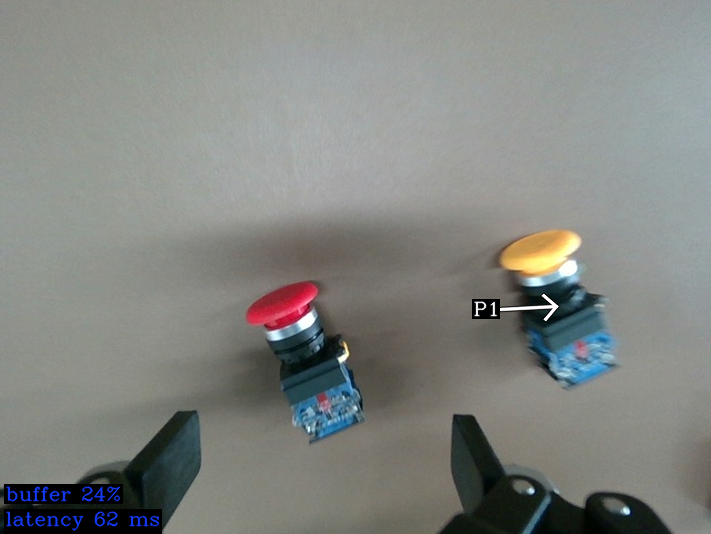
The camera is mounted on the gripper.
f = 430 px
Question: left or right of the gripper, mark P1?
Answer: right

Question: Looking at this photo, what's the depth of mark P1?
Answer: 22.5 cm

